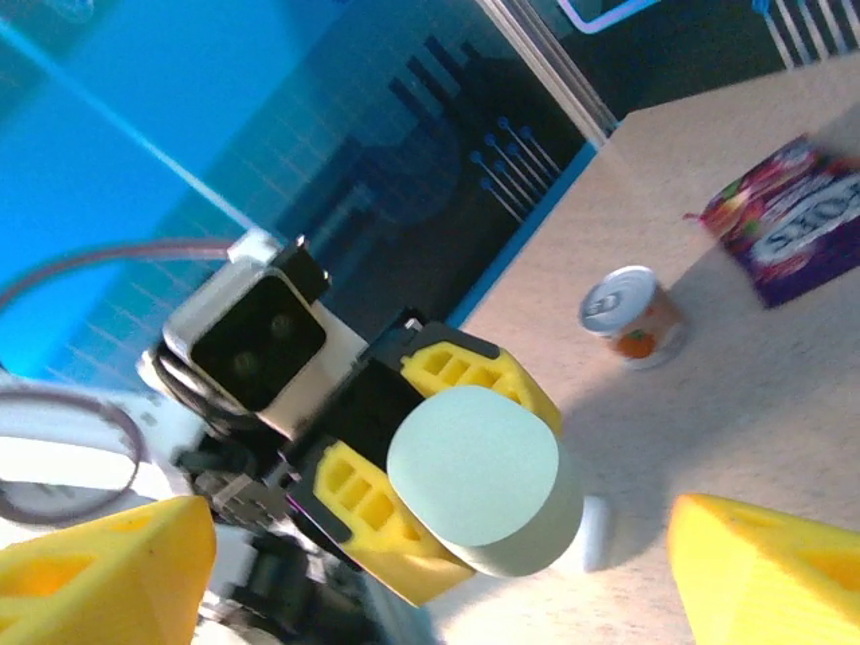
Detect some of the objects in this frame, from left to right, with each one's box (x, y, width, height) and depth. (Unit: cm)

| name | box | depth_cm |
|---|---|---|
| white plastic cylinder | [387, 386, 196, 192] | 13.2 |
| small tin can | [580, 266, 107, 104] | 44.6 |
| purple snack bag | [695, 137, 165, 171] | 41.2 |

